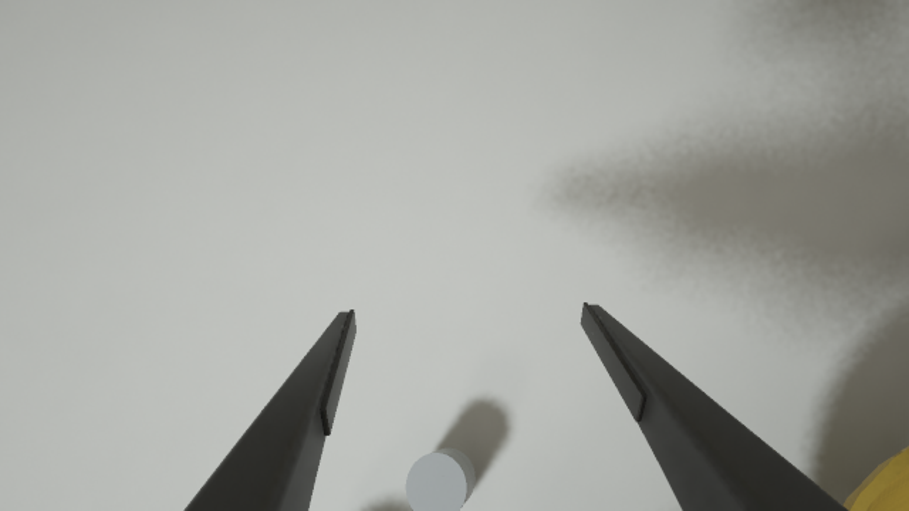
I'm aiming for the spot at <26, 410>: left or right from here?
From what I can see, left.
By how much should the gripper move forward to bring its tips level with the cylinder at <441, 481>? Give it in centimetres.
Roughly 1.2 cm ahead of the tips.
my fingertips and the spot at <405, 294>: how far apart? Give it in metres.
About 0.104 m.
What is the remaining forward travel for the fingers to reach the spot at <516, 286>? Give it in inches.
Still 3.2 in.
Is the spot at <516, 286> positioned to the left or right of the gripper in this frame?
Right!
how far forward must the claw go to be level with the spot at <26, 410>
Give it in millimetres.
89 mm or so.
